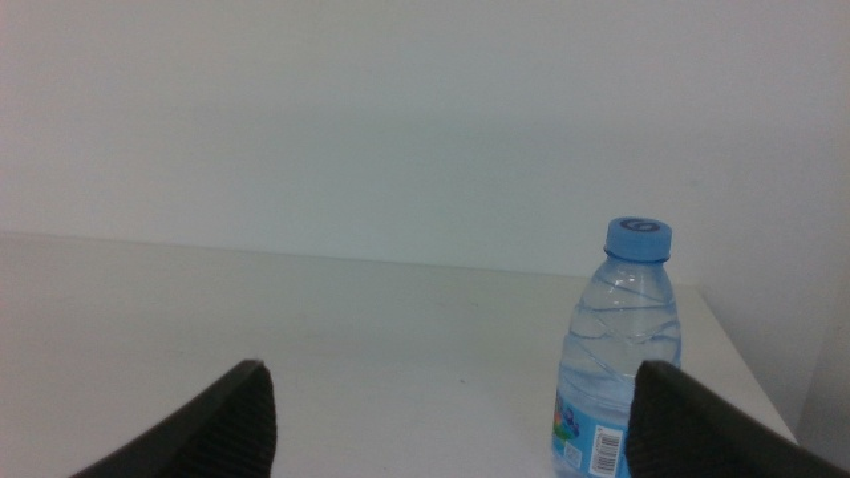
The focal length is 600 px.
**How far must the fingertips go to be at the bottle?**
21.7 centimetres

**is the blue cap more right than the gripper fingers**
yes

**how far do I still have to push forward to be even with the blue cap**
18.4 centimetres

